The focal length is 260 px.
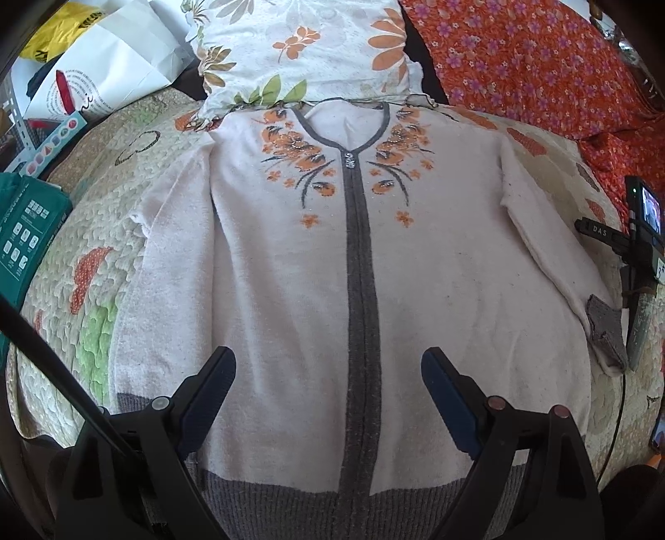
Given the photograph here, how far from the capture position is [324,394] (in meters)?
0.15

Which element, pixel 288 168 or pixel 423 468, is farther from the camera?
pixel 288 168

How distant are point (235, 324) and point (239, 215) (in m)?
0.12

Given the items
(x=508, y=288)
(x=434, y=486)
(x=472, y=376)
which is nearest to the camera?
(x=434, y=486)

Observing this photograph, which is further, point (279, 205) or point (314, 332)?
point (279, 205)

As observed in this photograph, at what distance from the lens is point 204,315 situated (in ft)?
0.58

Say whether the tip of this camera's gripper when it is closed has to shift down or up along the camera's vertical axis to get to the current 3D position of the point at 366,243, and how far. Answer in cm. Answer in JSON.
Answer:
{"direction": "up", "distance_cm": 6.4}

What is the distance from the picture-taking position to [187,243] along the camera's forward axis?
206 mm

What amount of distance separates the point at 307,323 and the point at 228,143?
292 millimetres

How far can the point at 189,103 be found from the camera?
1.481 ft

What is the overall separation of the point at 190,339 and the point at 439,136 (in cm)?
37.5

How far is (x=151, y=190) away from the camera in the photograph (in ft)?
0.78

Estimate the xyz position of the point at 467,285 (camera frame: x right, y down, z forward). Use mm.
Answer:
(108, 5, 179)

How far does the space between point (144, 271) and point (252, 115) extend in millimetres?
261

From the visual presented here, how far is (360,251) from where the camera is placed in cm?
20.3

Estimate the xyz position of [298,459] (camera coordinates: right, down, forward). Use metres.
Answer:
(-0.018, 0.110, 0.127)

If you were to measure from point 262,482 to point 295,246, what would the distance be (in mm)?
182

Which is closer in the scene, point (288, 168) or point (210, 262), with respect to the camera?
point (210, 262)

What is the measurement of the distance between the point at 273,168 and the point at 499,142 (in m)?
0.33

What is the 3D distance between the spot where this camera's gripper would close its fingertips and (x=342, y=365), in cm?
3.7

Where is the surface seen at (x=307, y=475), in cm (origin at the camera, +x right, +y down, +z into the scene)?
(-1.3, 11.9, 12.1)

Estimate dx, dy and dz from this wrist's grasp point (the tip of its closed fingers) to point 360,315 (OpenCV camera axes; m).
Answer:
(0.022, -0.010, 0.044)

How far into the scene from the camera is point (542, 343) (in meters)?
0.15

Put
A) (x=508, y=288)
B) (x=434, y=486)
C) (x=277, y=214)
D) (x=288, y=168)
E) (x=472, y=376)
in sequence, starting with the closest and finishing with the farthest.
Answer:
(x=434, y=486) < (x=472, y=376) < (x=508, y=288) < (x=277, y=214) < (x=288, y=168)

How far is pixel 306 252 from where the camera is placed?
20.9 cm

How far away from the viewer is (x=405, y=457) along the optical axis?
0.12 m

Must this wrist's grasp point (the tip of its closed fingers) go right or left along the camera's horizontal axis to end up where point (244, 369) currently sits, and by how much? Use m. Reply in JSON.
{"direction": "left", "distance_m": 0.057}
